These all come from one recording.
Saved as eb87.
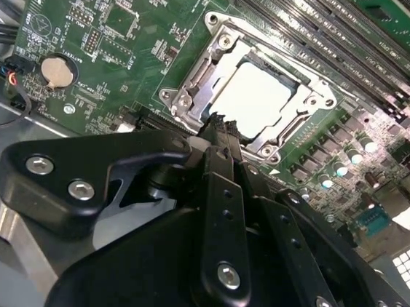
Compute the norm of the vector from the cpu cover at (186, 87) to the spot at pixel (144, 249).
approx. 13.4 cm
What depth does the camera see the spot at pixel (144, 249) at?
approx. 6.7 cm
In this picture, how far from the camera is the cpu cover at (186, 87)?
approx. 18.5 cm
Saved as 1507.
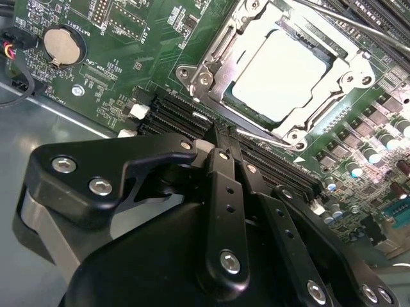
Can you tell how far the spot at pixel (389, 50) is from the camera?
approx. 13.9 cm
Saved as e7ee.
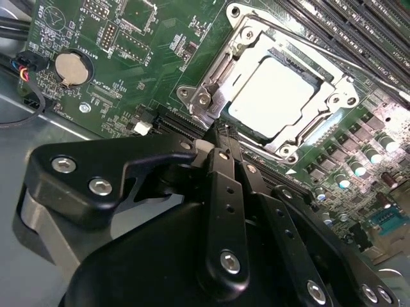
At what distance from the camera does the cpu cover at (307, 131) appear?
approx. 17.3 cm
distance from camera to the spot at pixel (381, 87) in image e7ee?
approx. 15.8 cm
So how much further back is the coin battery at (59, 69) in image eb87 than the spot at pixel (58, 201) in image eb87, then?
approx. 11.4 cm
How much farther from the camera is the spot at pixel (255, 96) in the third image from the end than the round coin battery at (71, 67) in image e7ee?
3.1 cm
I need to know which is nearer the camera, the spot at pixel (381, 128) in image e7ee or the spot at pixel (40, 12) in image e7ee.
the spot at pixel (40, 12) in image e7ee
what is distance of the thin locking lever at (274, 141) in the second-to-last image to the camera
approx. 17.6 cm
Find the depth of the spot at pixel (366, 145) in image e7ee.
approx. 18.2 cm
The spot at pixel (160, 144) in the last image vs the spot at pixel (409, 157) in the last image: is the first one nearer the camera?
yes
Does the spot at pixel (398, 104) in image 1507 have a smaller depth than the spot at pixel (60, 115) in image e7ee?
yes
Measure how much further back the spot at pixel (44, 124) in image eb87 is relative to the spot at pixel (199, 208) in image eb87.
approx. 11.4 cm
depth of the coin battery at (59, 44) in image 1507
approx. 14.1 cm
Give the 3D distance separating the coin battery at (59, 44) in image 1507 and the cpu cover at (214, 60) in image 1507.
approx. 8.8 cm
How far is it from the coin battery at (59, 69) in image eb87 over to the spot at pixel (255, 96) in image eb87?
approx. 12.5 cm
